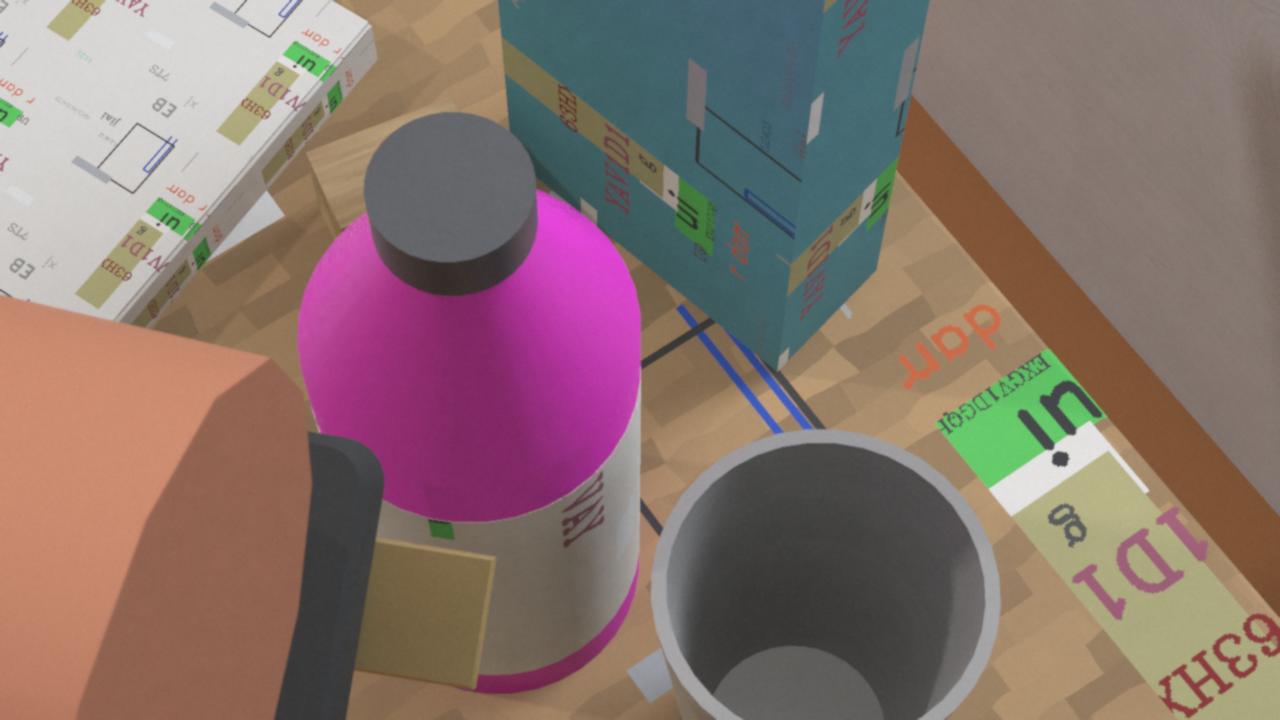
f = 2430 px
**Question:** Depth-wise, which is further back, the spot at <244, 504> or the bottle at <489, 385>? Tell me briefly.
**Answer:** the bottle at <489, 385>

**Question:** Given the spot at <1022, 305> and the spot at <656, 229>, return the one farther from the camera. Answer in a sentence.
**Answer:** That's the spot at <1022, 305>.

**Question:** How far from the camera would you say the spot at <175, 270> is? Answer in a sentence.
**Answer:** It's about 61.1 cm away.

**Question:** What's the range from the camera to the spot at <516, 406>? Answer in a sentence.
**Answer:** I'd estimate 45.0 cm.

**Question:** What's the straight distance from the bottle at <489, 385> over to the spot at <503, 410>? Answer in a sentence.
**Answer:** The distance is about 0.7 cm.

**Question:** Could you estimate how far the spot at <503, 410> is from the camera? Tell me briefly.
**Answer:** Estimated at 45.0 cm.

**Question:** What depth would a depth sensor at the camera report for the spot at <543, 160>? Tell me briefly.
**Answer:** Roughly 62.2 cm from the viewpoint.

